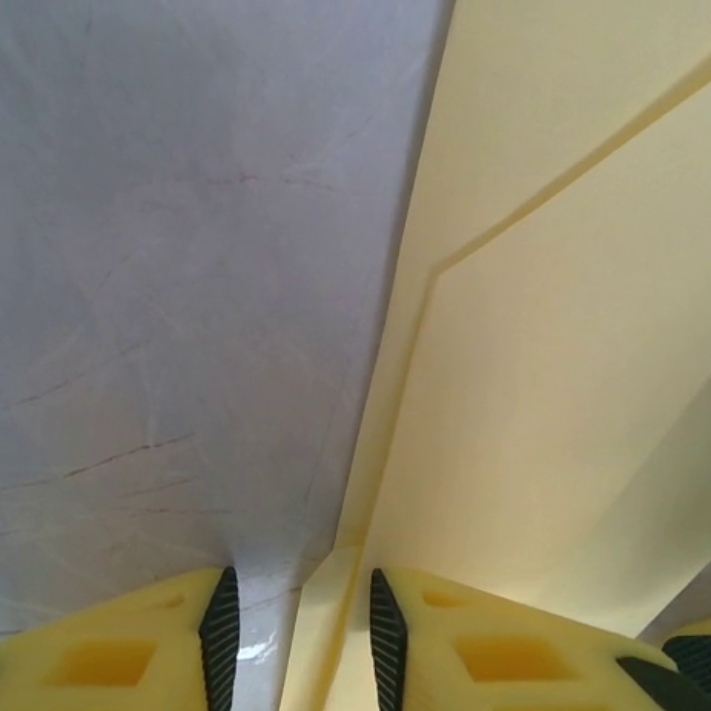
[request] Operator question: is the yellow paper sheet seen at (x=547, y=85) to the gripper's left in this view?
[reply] no
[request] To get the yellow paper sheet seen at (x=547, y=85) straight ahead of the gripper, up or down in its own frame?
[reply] up
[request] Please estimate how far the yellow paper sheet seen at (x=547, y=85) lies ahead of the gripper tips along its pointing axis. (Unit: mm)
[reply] 16 mm
